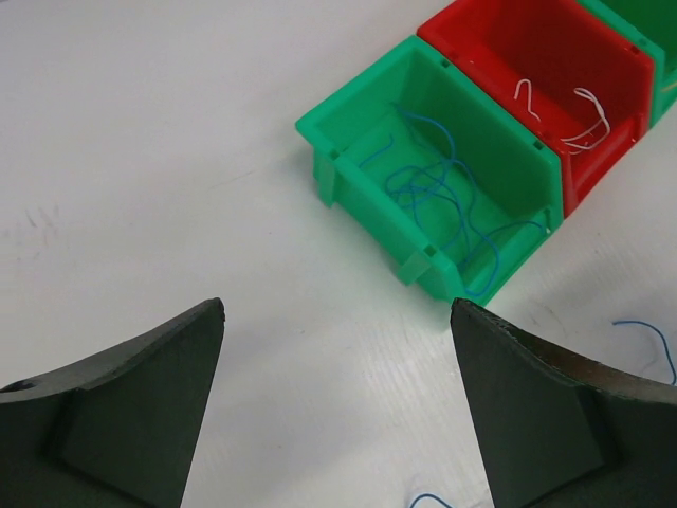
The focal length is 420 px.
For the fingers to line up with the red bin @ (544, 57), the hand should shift 17.8 centimetres to the right.
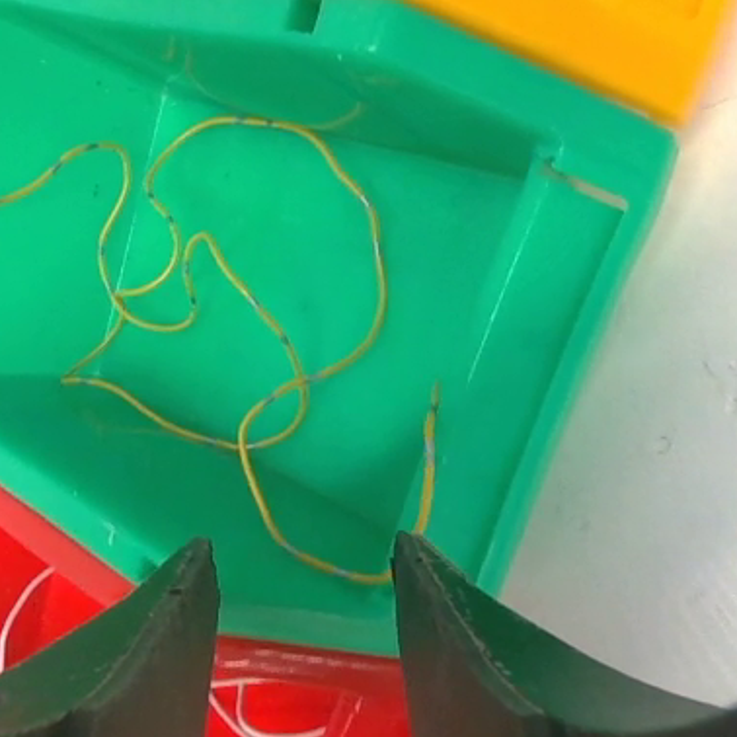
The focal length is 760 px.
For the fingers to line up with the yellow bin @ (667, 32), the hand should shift 7.0 centimetres to the right.
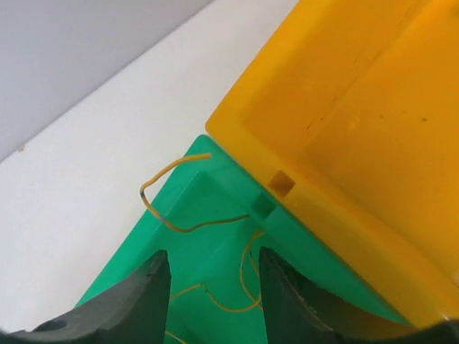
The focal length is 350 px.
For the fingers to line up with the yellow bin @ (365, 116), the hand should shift 7.0 centimetres to the right.
